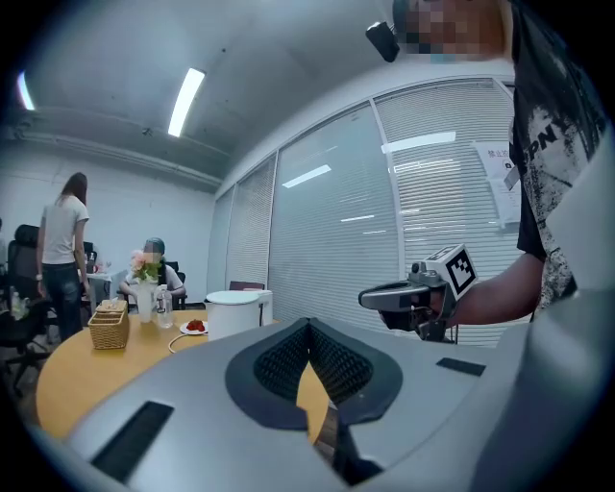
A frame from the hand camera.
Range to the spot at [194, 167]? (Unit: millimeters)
The spot at [194, 167] is at a depth of 2518 mm.

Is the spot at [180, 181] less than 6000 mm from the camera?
Yes

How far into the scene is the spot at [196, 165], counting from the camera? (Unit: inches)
The distance between the lens and the spot at [196, 165] is 99.9 in.

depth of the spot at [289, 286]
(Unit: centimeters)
Relative to the camera, the spot at [289, 286] sits at a depth of 116.0 cm.

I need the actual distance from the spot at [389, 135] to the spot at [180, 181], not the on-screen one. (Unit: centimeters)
The real-world distance between the spot at [389, 135] and the spot at [180, 181] is approximately 384.0 cm.

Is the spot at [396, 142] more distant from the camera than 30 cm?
Yes

